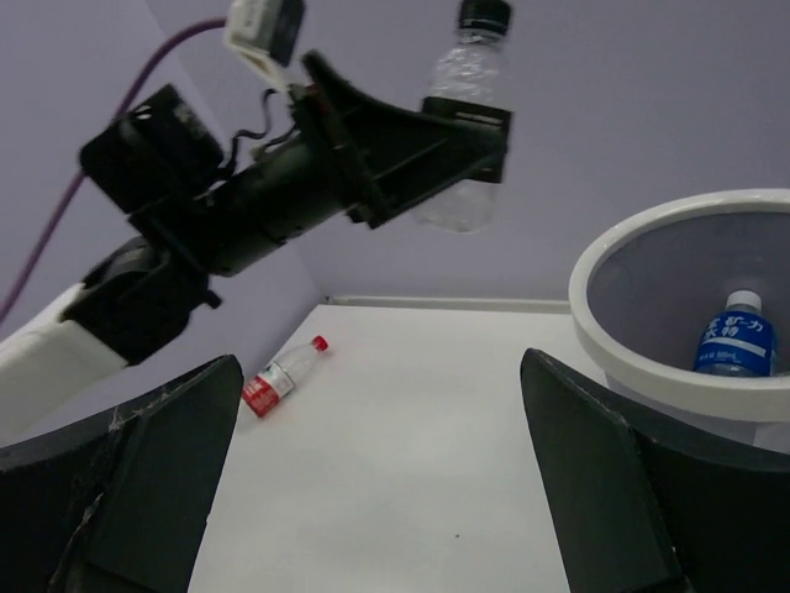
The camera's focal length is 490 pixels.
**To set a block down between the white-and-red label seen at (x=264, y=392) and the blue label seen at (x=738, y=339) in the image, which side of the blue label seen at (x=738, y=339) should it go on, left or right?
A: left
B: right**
A: left

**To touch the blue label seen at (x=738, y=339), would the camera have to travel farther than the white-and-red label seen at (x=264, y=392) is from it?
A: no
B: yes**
A: no

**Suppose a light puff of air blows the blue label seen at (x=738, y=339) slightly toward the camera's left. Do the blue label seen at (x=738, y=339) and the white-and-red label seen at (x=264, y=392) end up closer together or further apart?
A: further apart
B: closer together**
B: closer together

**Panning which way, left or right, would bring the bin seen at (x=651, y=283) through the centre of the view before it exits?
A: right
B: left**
A: right

